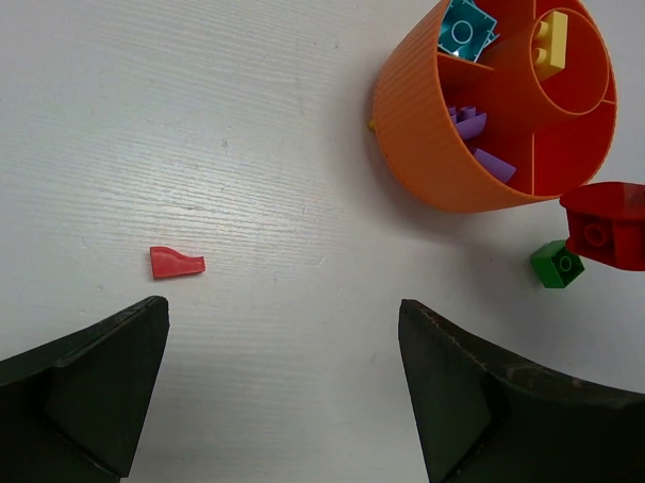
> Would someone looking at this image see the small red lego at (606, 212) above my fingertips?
Yes.
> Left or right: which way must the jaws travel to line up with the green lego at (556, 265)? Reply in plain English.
The green lego at (556, 265) lies to the gripper's right.
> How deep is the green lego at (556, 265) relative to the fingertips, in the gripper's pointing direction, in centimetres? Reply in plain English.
Counting only the direction the gripper points, the green lego at (556, 265) is ahead of the jaw tips by 14.3 cm.
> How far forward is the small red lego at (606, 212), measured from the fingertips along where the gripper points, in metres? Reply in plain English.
Measured along the approach axis, the fingertips are short of the small red lego at (606, 212) by 0.081 m.
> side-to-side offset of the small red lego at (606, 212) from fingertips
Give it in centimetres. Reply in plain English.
To be in line with the small red lego at (606, 212), the fingertips should slide 17.3 cm to the right.
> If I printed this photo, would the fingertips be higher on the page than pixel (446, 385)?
Yes.
